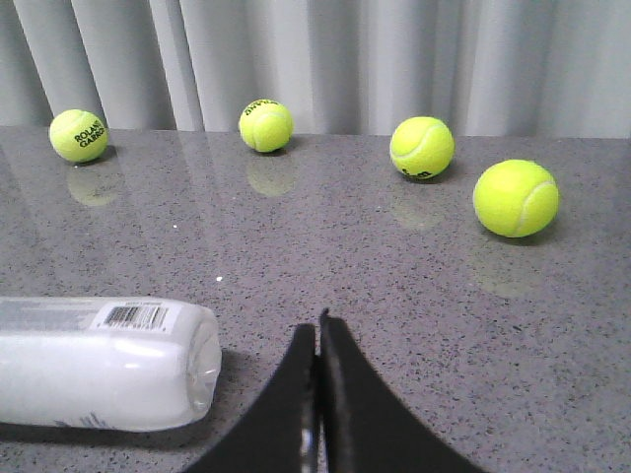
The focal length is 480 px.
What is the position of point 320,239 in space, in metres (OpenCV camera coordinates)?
(0.008, 0.014, 0.445)

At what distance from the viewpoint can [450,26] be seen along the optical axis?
1.981ft

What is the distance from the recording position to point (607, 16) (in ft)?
1.786

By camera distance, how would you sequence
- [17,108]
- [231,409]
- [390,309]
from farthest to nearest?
1. [17,108]
2. [390,309]
3. [231,409]

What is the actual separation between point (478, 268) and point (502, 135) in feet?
1.013

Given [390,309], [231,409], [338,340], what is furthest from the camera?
[390,309]

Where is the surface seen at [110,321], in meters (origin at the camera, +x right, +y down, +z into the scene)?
(-0.108, 0.052, 0.263)

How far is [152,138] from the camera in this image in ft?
2.312

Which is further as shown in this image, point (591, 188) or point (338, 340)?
point (591, 188)

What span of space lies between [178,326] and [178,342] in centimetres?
1.1

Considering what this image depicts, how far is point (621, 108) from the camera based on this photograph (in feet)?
1.910

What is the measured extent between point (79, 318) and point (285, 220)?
24.3cm

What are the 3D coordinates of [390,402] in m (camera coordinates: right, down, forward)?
(0.013, 0.028, 0.078)

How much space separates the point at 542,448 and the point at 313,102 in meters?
0.508

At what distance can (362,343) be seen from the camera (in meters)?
0.332

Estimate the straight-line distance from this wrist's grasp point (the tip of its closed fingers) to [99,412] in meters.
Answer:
0.186

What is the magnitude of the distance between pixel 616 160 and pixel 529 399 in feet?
1.239

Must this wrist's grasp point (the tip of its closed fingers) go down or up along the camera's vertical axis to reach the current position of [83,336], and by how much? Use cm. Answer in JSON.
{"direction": "down", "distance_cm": 2.6}

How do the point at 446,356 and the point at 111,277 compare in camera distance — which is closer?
the point at 446,356

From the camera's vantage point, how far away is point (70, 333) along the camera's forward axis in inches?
10.17

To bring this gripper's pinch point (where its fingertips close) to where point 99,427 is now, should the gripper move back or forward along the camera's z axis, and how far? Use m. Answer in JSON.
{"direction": "forward", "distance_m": 0.139}

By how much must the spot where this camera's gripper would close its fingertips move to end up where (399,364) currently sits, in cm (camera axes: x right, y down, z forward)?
(5.3, 5.8, 19.7)

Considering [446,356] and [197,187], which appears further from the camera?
[197,187]

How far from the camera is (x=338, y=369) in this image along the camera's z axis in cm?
8.9

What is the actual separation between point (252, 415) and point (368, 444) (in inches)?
0.75

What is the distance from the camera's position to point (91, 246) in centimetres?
46.3

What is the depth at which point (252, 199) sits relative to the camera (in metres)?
0.523
